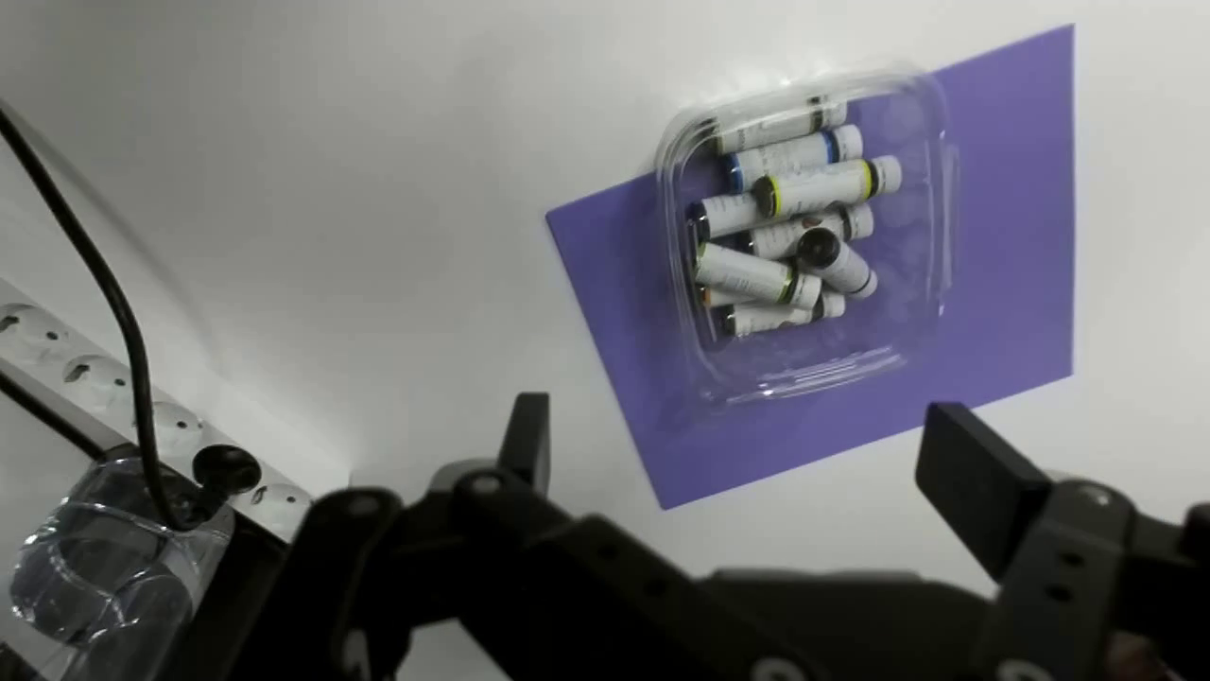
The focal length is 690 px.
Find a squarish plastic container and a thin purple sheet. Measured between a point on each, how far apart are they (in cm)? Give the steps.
Squarish plastic container: at (898, 273), depth ≈ 46.7 cm
Thin purple sheet: at (1016, 218), depth ≈ 46.0 cm
Gap in the image plane ≈ 8.3 cm
Depth gap = 46.7 - 46.0 = 0.7 cm
Straight-line distance = √(gap in the image plane² + depth gap²) = √(8.3² + 0.7²) = 8.3 cm
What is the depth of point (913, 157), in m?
0.429
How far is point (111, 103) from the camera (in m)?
0.362
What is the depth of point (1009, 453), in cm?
13.0
